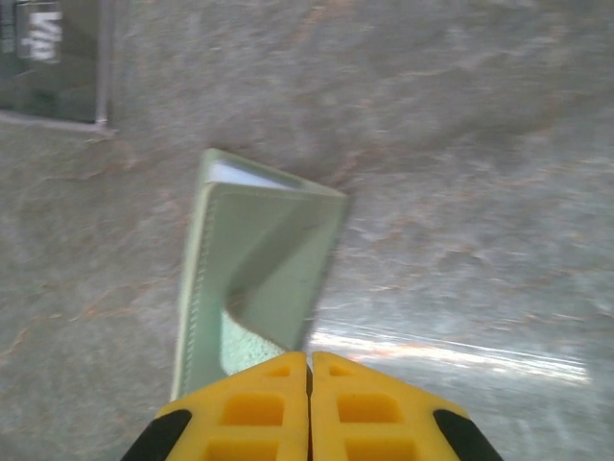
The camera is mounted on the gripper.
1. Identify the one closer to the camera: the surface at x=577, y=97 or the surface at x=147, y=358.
the surface at x=577, y=97
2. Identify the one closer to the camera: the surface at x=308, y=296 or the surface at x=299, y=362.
the surface at x=299, y=362
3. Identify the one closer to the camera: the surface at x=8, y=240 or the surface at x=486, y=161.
the surface at x=486, y=161
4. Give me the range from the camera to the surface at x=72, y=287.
10.9 inches
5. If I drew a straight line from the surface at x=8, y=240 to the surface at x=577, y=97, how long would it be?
15.1 inches
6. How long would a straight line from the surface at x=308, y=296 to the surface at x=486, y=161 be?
4.1 inches
